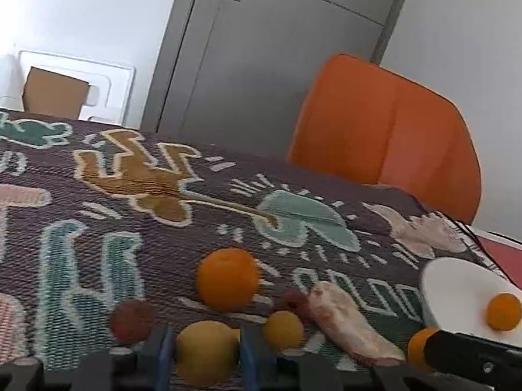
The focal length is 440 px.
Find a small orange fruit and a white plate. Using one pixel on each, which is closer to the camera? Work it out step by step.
Small orange fruit: pixel (228, 273), depth ~ 27.0 cm
White plate: pixel (458, 289), depth ~ 36.1 cm
Compare the depths: 27.0 < 36.1
Closer: small orange fruit
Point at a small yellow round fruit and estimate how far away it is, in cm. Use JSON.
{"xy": [504, 310], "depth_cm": 34.0}
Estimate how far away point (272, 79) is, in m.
1.66
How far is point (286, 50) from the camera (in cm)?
160.6
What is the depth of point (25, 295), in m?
0.23
